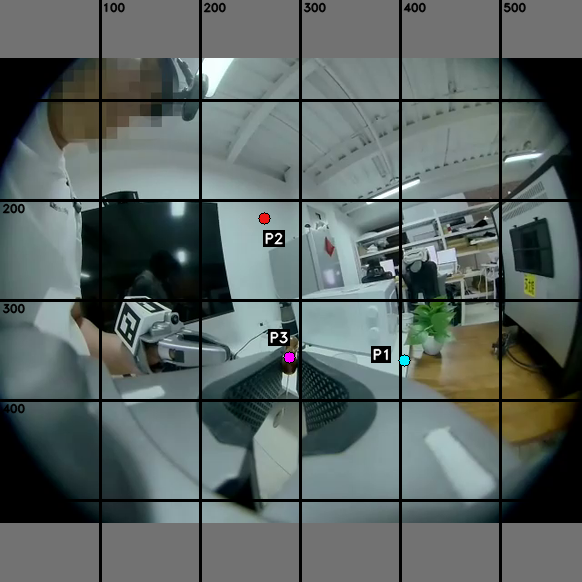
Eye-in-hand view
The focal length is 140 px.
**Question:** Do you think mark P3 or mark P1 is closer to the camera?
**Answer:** Mark P3.

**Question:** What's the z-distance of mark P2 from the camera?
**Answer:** 148 cm.

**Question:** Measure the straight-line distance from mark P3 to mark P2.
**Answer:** 165 cm.

